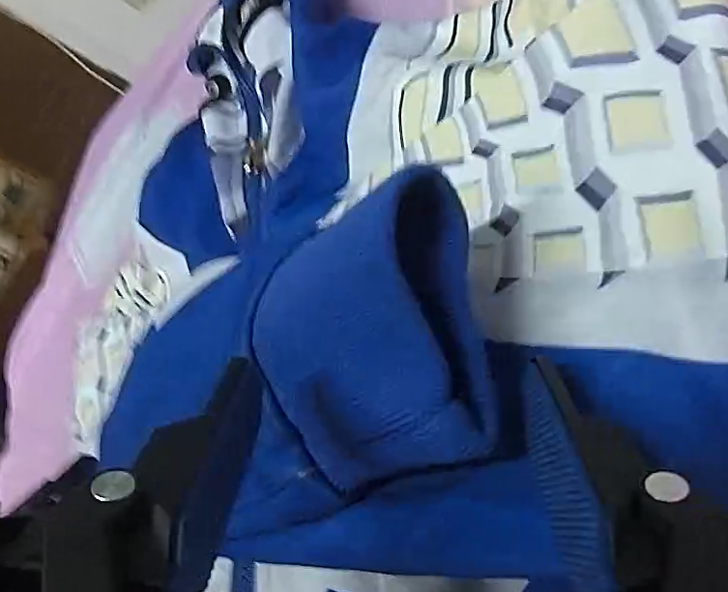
[request] Can you measure the point at (483, 443) to the jacket at (590, 132) in centimeters? Say it as you would aloud.
[reply] eight centimetres
[request] Depth reading at the jacket at (590, 132) in centimeters? Say it as you would aloud.
[reply] thirteen centimetres
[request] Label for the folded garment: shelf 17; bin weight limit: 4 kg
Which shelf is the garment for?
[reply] Shelf 17
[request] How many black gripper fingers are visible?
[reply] Two
[request] How much distance separates the camera from the blue ribbed sleeve cuff at (386, 325) in centimeters? Say it as you would aloud.
[reply] eleven centimetres
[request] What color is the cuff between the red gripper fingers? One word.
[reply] Blue; the fingers are black.
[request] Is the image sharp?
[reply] No, the image is somewhat soft and blurry.
